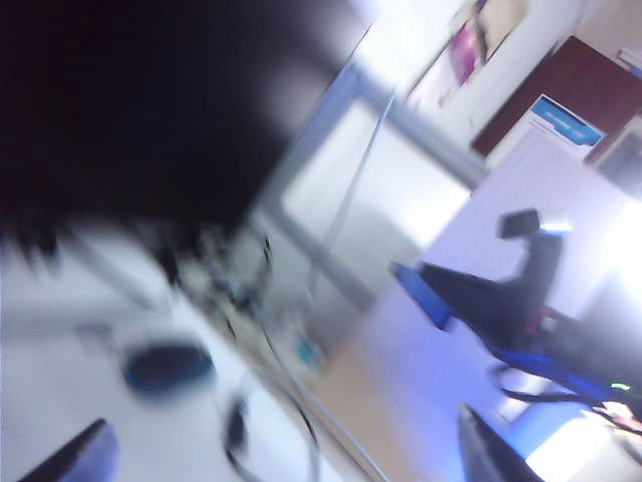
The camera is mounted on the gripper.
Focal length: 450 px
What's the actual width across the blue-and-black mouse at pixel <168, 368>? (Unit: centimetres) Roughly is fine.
About 5 cm.
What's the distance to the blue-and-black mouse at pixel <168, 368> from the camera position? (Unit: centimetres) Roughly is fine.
Approximately 44 cm.
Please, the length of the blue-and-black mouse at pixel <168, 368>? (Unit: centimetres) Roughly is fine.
Around 8 cm long.
